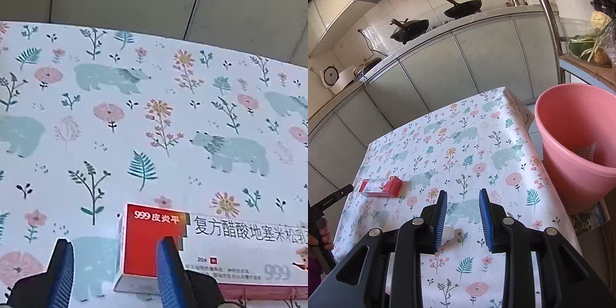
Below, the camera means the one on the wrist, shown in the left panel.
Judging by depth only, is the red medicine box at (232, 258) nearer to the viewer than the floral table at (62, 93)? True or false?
true
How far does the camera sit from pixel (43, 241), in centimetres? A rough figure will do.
Close to 17 cm.
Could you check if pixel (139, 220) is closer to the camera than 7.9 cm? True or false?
false
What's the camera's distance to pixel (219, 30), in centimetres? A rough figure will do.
I'd estimate 100 cm.
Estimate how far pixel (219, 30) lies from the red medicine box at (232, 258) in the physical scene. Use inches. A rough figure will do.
Approximately 37 in.
